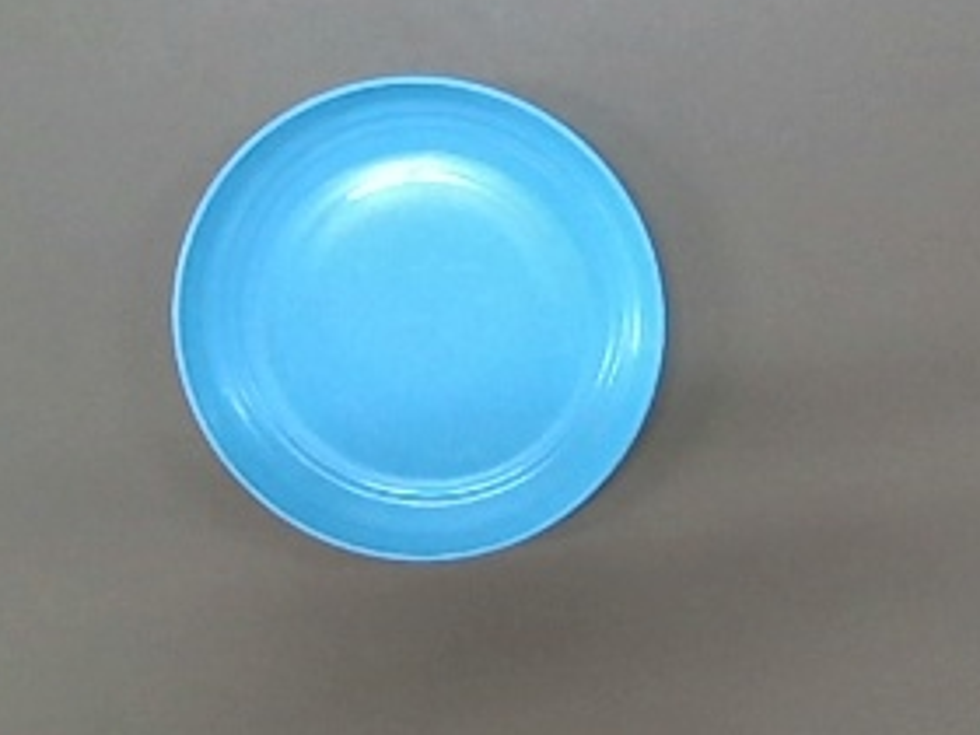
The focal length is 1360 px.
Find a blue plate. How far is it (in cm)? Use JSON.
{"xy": [418, 285], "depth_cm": 56.1}
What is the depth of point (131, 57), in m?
0.553
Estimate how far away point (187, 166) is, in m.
0.559
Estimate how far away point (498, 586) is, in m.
0.586
